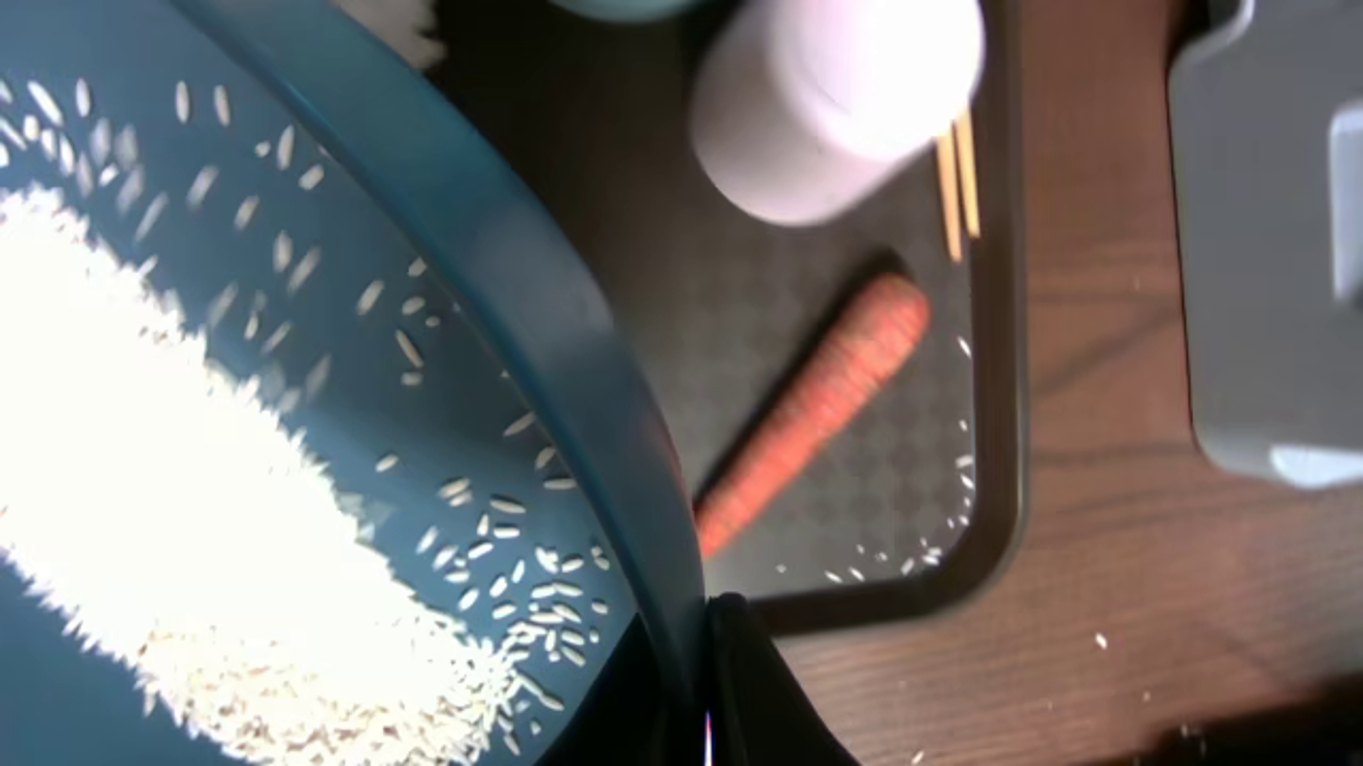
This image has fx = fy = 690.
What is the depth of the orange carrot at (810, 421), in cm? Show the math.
Real span: about 2.2 cm
Opposite edges: (782, 398), (830, 437)
Span in the image = sqrt((830 - 782)^2 + (437 - 398)^2) = 62 px
Distance from the camera = focal length * real span / span in the image = 690 * 2.2 / 62 = 24.5 cm
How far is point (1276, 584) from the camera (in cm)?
30.2
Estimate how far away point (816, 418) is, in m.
0.241
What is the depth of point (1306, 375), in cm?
23.8
